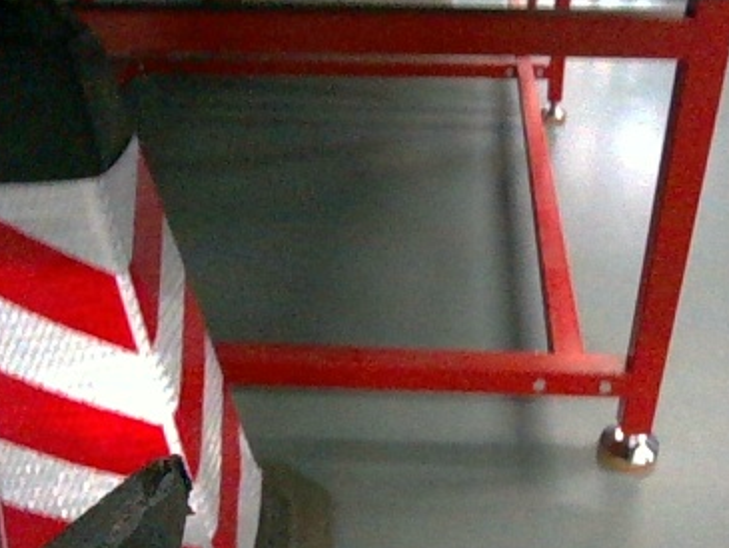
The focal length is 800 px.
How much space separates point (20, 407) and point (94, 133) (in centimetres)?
22.4

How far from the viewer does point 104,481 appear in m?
0.667

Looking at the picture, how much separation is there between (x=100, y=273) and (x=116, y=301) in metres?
0.024

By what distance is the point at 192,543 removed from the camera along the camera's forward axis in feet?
2.289

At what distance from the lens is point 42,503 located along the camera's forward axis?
2.201ft

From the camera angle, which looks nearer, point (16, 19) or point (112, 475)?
point (16, 19)

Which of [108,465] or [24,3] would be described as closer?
[24,3]

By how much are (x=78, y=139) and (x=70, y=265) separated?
0.092 m

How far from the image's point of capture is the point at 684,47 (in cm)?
74.1

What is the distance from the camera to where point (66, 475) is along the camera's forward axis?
2.172 feet

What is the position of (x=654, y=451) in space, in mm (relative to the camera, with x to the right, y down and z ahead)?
(373, 229, 998)

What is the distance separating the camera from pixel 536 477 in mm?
994

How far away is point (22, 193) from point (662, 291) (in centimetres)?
65.2

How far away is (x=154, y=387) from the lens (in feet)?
2.103

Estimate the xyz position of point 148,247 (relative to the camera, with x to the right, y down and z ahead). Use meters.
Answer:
(-0.170, -0.021, 0.654)

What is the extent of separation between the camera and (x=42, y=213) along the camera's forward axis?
0.583 meters

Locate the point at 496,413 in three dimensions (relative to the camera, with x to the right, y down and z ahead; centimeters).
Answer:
(18.4, 19.4, 110.1)

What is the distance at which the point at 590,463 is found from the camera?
1.009 m

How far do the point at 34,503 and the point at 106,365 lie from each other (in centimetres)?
14.4

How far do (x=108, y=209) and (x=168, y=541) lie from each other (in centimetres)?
52.4
